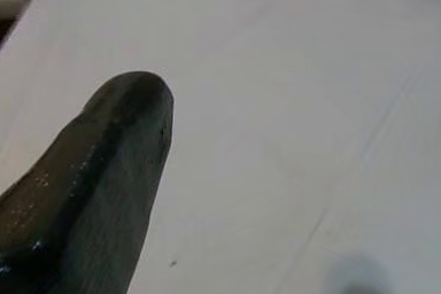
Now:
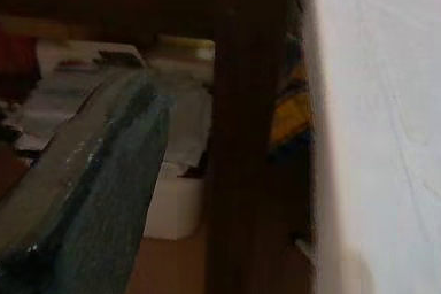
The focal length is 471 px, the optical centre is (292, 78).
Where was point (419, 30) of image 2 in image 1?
[110, 52]
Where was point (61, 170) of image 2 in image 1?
on the gripper
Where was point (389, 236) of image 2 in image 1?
out of view
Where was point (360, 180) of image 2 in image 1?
out of view
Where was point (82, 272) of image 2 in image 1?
on the gripper
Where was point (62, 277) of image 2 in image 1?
on the gripper
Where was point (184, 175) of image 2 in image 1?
hidden
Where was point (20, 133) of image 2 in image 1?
out of view
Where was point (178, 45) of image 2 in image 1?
hidden
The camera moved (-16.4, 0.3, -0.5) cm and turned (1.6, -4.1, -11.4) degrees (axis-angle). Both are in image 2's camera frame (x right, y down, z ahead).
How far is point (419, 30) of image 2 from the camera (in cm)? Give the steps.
Match in image 1: (110, 52)
Lens distortion: small
Without the rotation = (110, 52) rotated by (-1.6, 4.1, 11.4) degrees = (155, 34)
Shift in x = 155 − 419 = -264 px
Pixels from centre = 155 − 292 = -137 px
Depth = (focal length × move right − pixels from centre × move ahead) ÷ shift = (471 × (-16.4) − (-137) × (-0.5)) ÷ (-264) = (-7724.4 − 68.5) ÷ (-264) = -7792.9 ÷ (-264) = 29.5 cm
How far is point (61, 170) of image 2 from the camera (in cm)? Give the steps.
Match in image 1: it moves with the camera, so can't triangulate
Depth by eye ≈ 6.5 cm
